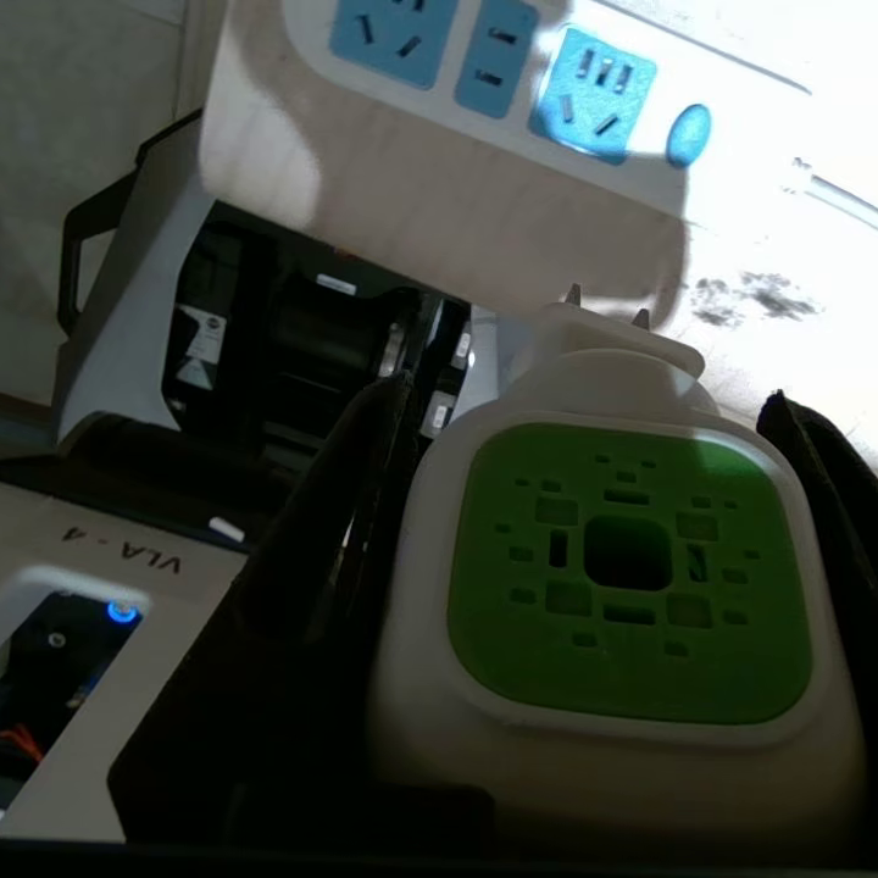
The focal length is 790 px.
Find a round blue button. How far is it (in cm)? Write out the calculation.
Position in the image: (690, 129)
Endpoints: (678, 168), (699, 104)
Span in pixels = sqrt((699 - 678)^2 + (168 - 104)^2) = 67 px
True span: about 2.3 cm
Distance from the camera = focal length * true span / span in pixels = 790 * 2.3 / 67 = 27.1 cm
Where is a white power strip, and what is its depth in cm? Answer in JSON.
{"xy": [722, 190], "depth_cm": 29.4}
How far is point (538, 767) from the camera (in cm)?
7.1
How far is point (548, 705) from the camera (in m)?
0.073
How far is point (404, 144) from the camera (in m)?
0.289
